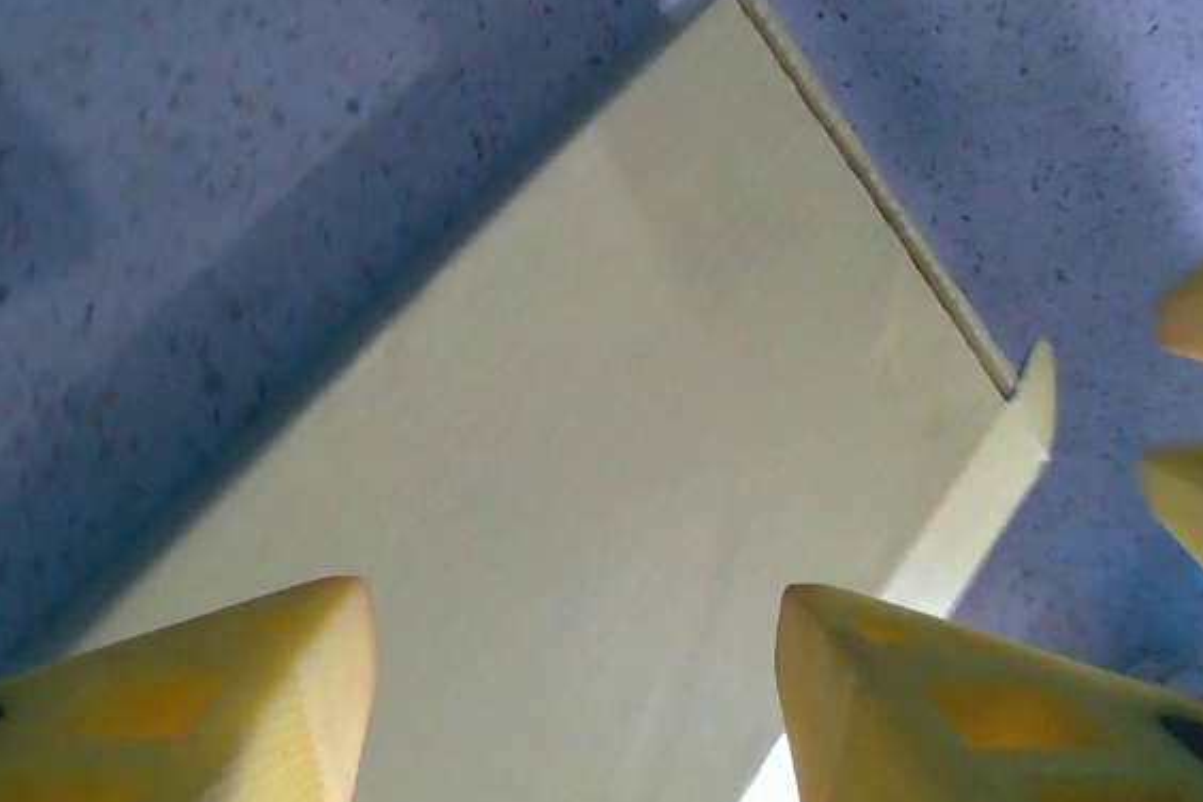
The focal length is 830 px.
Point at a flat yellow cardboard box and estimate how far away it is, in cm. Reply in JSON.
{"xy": [628, 453], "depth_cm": 16.7}
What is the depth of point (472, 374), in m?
0.153
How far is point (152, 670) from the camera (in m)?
0.070
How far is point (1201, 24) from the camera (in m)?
0.306
